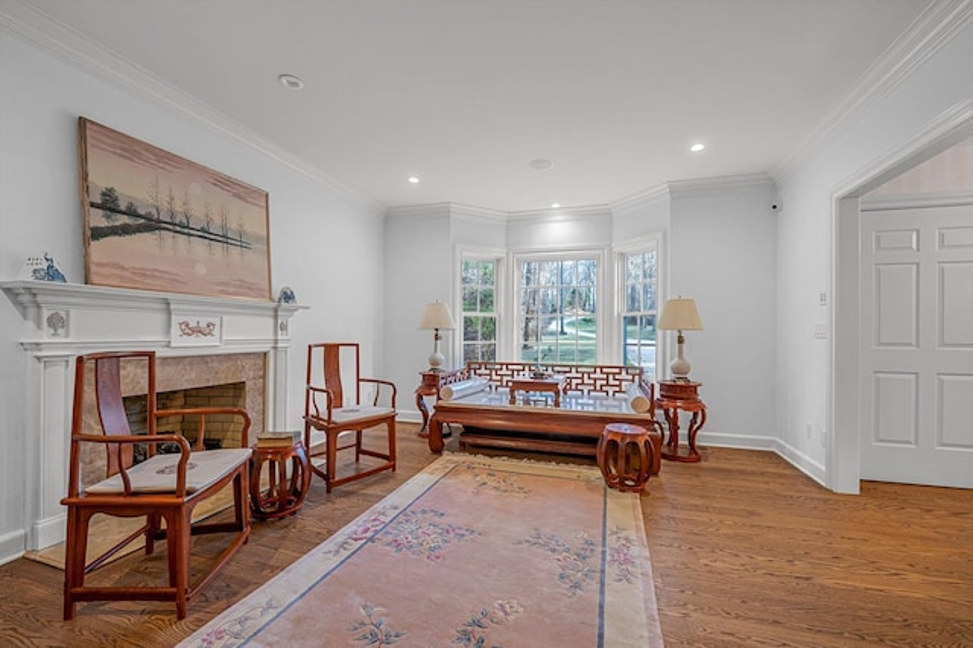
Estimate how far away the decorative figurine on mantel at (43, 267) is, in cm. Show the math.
Edge pixels: (26, 271), (62, 271)
True size ≈ 18.4 cm
Size in pixels = 62 − 26 = 36 px
Focal length ≈ 410 px
Distance from the camera = focal length × true size ÷ size in pixels = 410 × 18.4 ÷ 36 = 209.6 cm
